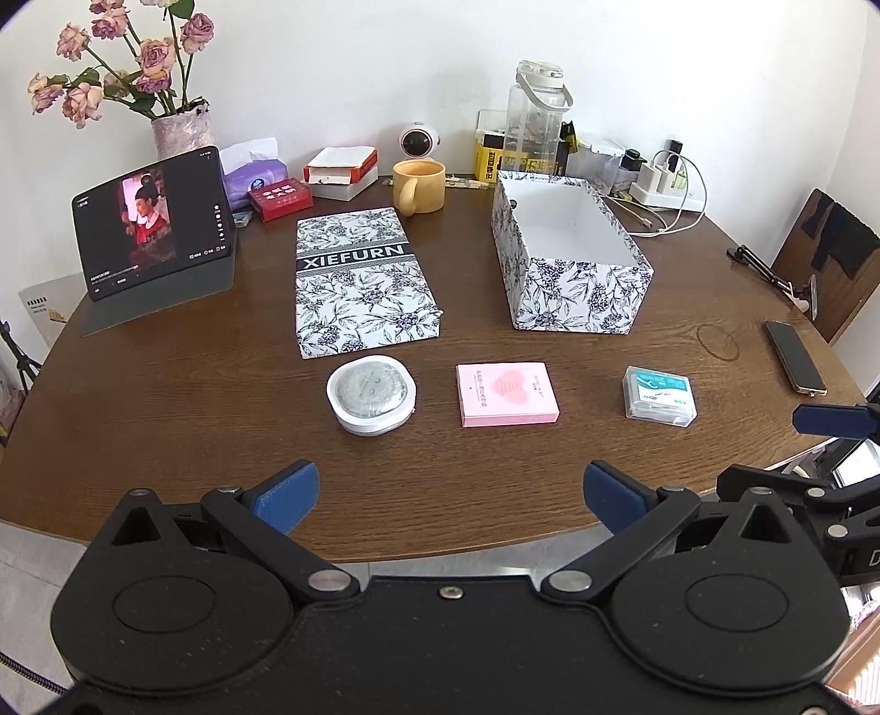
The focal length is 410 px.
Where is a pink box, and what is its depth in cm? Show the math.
Location: (506, 394)
Edges: (458, 396), (553, 391)
Span in pixels = sqrt((553 - 458)^2 + (396 - 391)^2) = 95 px
True span ≈ 9.4 cm
Distance = focal length * true span / span in pixels = 410 * 9.4 / 95 = 40.6 cm
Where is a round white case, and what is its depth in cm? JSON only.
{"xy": [371, 395], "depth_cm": 36.2}
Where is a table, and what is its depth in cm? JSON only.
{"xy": [164, 396], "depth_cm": 38.4}
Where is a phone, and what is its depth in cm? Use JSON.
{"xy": [794, 358], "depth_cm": 46.8}
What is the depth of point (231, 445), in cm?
35.2
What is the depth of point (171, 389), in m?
0.39
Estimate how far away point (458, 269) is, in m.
0.56
